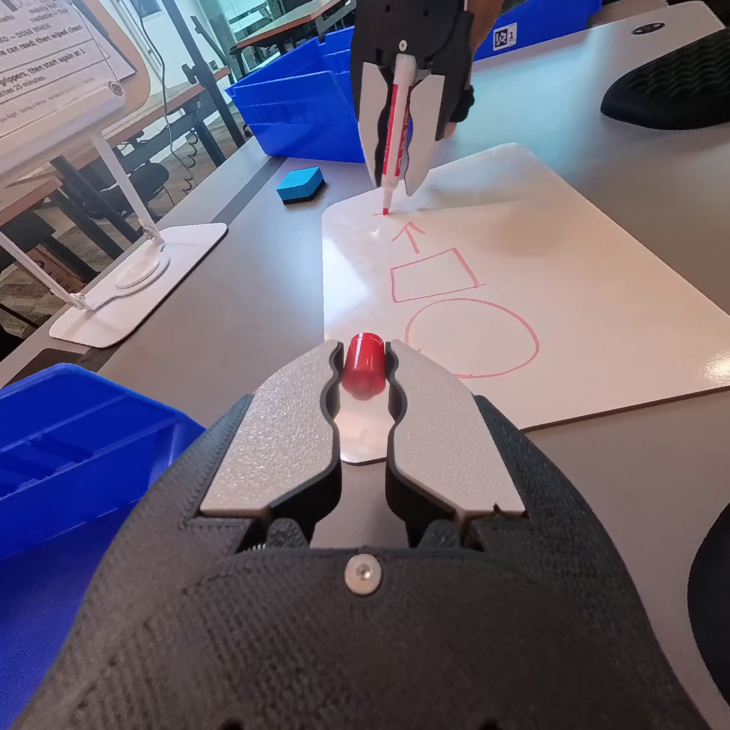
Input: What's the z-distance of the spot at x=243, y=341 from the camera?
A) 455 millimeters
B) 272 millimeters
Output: B
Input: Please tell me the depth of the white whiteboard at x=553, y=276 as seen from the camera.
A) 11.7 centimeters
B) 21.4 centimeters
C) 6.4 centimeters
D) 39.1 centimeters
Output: B
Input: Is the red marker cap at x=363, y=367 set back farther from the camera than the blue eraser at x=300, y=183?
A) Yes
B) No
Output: B
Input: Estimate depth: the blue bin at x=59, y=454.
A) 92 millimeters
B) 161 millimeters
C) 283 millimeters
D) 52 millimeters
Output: B
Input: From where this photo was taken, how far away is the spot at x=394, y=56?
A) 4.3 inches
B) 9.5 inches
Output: B
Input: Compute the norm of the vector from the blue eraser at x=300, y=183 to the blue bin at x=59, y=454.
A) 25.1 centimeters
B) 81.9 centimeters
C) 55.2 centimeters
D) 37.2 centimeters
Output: D
